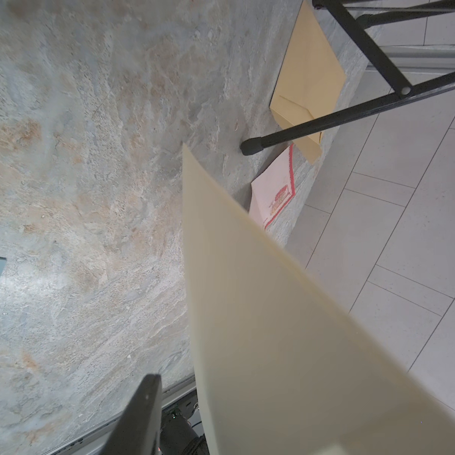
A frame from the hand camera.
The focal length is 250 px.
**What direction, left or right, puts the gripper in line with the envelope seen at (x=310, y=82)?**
right

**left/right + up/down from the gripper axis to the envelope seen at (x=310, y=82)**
right by 17.4 cm, then up by 11.2 cm

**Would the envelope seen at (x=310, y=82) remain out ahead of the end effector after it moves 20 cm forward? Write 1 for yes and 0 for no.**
1

